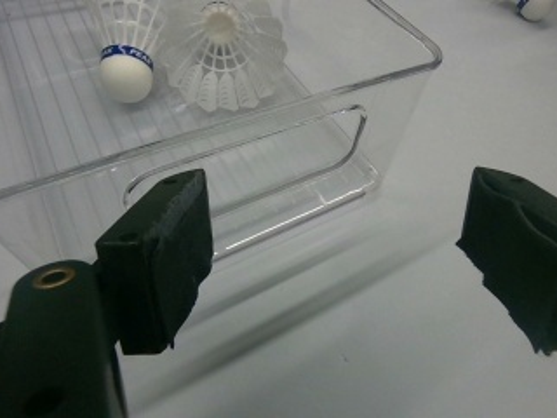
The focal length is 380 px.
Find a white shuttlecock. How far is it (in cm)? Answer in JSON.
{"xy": [223, 56], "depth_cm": 23.0}
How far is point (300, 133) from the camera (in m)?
0.216
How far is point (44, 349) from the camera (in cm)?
5.6
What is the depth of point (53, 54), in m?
0.230
